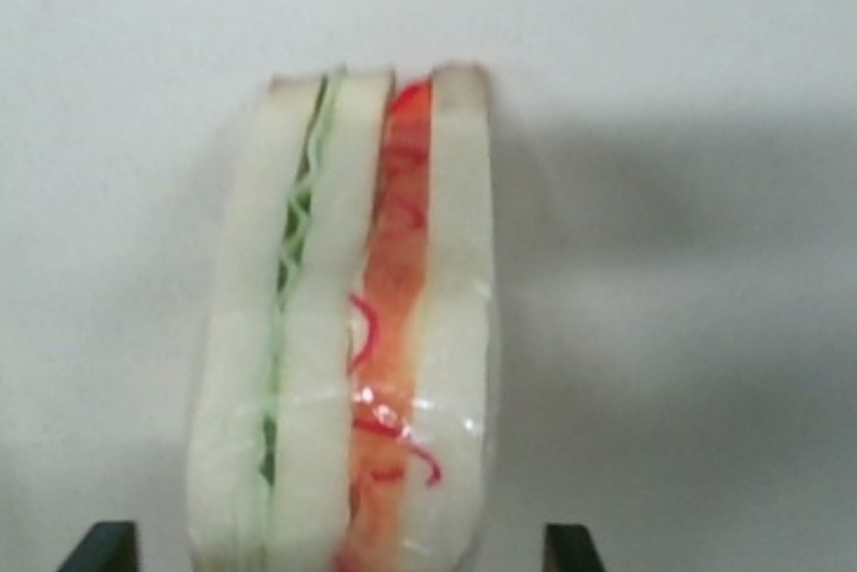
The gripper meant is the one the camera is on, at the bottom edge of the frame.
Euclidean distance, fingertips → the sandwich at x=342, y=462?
4.4cm

